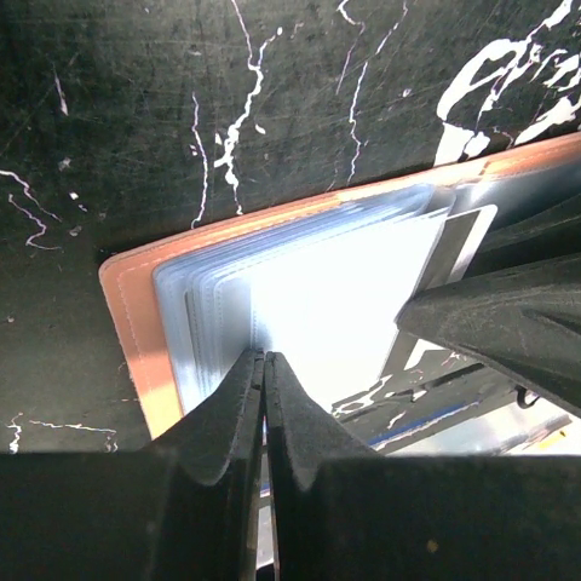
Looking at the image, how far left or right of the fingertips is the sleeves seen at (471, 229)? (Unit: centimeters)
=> 6.1 centimeters to the right, roughly.
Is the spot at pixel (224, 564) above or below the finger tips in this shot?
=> In the shot, the spot at pixel (224, 564) is below the finger tips.
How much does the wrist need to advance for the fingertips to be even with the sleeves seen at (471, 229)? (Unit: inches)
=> 1.2 inches from the fingertips.
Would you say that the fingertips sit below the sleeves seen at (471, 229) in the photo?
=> Yes.
